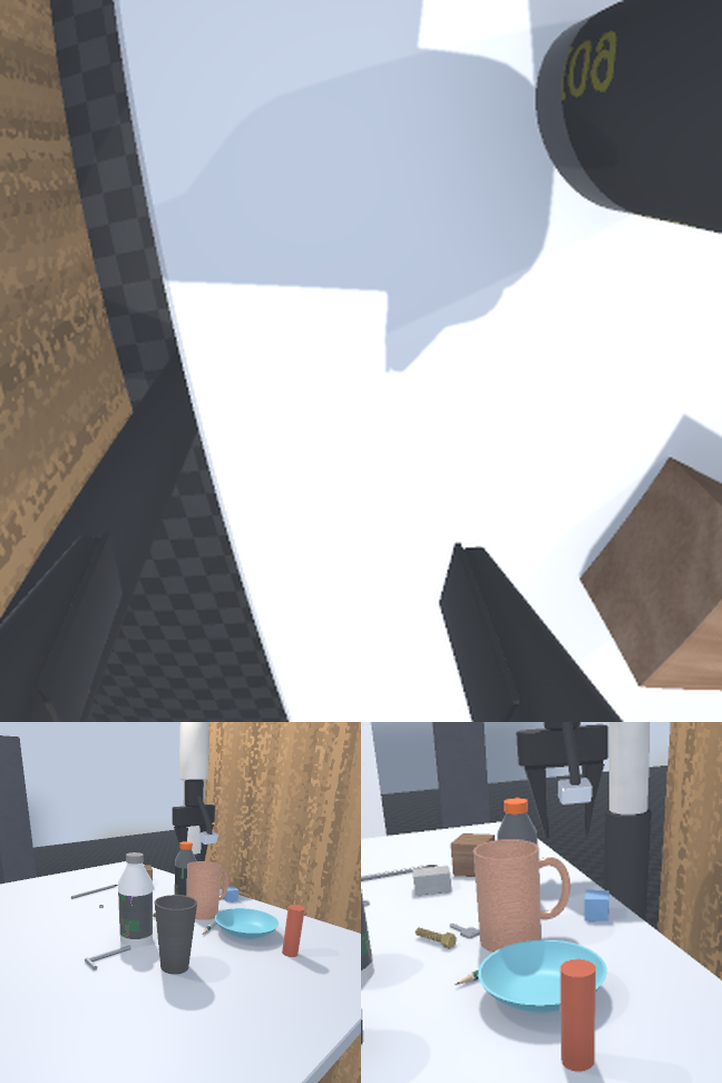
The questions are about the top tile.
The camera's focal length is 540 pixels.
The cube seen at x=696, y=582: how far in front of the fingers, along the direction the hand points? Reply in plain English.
Along the tool axis, the cube seen at x=696, y=582 sits beyond the tool tip by 18 mm.
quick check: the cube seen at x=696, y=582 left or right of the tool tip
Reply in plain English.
The lateral correction needed for the cube seen at x=696, y=582 is to the right.
